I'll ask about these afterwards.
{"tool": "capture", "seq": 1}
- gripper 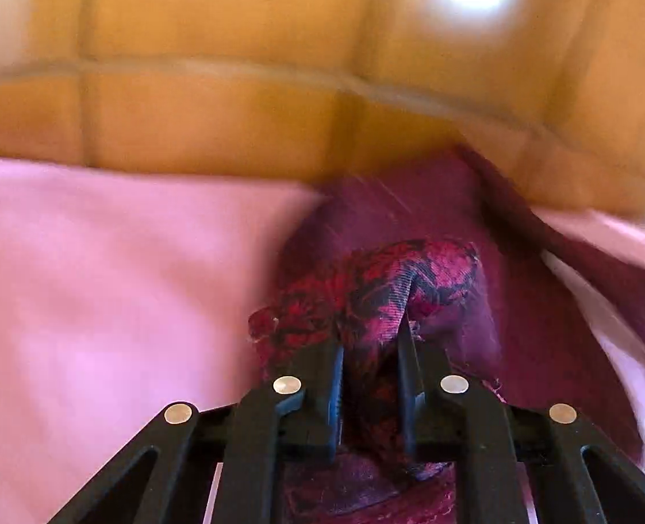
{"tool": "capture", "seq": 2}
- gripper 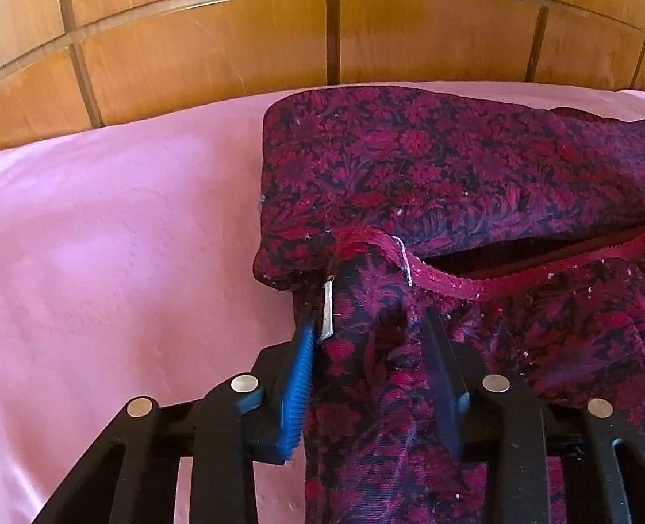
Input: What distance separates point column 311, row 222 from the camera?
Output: 17.7 cm
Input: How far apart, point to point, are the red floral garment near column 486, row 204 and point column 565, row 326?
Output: 7.4 cm
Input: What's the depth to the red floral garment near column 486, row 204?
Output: 16.5 cm
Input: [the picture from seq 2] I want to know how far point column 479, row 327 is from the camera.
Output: 15.2 cm
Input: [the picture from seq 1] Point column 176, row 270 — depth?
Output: 33.0 cm
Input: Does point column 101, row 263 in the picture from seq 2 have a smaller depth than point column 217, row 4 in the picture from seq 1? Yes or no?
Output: yes
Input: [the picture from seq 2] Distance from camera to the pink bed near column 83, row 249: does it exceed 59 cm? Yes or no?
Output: no
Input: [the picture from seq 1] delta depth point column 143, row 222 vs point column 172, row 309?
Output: 6.1 cm
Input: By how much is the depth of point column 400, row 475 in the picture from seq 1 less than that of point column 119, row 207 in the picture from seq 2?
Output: 17.8 cm
